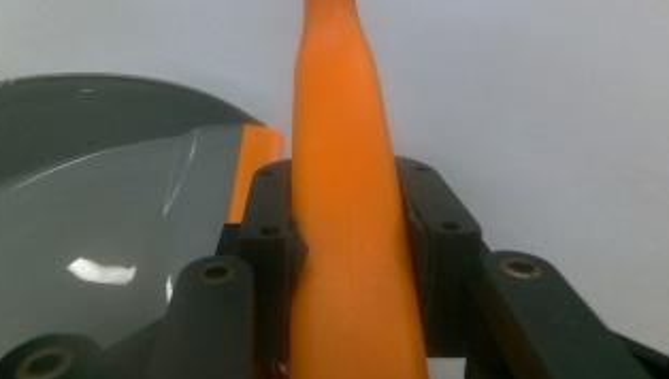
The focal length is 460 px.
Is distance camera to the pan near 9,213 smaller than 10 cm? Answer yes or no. No
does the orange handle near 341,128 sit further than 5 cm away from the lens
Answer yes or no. Yes
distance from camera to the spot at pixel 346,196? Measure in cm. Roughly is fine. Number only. 9
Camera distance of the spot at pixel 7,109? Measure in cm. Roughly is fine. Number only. 17
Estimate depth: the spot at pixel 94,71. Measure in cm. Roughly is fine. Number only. 22
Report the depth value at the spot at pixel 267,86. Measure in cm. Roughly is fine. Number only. 22
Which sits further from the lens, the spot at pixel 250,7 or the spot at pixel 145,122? spot at pixel 250,7
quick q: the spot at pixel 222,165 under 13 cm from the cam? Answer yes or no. No
